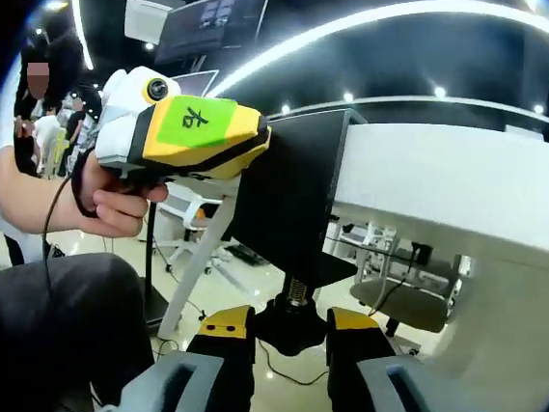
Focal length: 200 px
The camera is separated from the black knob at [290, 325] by 85 mm.
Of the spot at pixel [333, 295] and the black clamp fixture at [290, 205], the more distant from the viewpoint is the spot at pixel [333, 295].
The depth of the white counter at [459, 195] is 29 mm.
